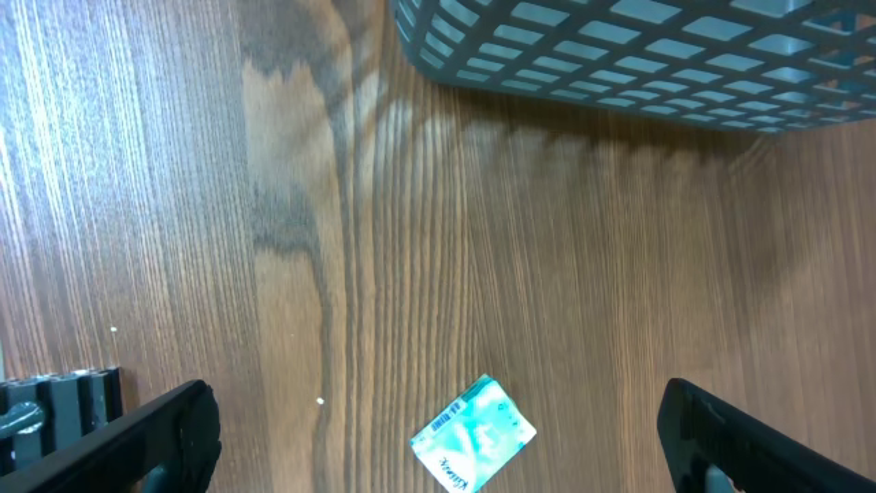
Operator: I need to know whether the green tissue packet is less than 18 cm from the hand's fingertips.
Robot: no
